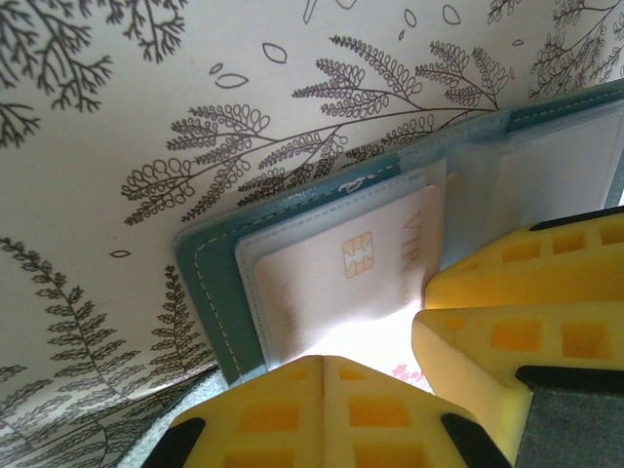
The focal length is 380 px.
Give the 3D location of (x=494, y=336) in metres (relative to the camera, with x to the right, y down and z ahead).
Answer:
(0.040, 0.023, 0.085)

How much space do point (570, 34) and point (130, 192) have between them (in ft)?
0.444

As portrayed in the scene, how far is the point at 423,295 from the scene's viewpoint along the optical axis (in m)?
0.119

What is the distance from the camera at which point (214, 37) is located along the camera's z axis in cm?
6.7

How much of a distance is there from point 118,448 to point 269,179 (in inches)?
2.98

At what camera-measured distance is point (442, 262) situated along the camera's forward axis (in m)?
0.117

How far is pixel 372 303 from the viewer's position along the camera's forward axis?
0.350 feet

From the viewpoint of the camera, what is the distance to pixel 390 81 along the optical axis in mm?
90

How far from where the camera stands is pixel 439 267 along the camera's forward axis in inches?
4.62

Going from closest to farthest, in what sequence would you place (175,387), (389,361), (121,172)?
(121,172)
(175,387)
(389,361)

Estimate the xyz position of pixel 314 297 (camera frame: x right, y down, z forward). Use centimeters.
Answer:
(0.0, 1.6, 9.5)

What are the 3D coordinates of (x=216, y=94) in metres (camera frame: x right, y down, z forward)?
(-0.018, -0.026, 0.071)

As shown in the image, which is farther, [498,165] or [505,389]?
[498,165]

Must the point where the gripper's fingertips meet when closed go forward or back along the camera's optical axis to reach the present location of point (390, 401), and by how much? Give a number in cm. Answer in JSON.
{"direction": "back", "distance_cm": 2.3}

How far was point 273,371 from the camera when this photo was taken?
8.2 cm

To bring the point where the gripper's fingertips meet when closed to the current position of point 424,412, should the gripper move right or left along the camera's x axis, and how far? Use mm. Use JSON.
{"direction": "right", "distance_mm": 17}

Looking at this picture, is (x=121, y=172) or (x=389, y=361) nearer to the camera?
(x=121, y=172)

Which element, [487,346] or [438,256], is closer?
[487,346]

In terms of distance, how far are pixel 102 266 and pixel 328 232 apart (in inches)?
1.86

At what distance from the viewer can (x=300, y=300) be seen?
0.093 m

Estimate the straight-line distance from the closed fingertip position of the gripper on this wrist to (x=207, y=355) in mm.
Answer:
29

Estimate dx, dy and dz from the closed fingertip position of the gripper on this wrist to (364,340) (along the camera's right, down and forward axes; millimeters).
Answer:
(13, -3, 19)

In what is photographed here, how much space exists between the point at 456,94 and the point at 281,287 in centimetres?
7.0

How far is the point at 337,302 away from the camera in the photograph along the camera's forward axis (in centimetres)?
9.9

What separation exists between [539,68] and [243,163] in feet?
0.326

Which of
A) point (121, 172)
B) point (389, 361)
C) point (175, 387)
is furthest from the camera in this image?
point (389, 361)
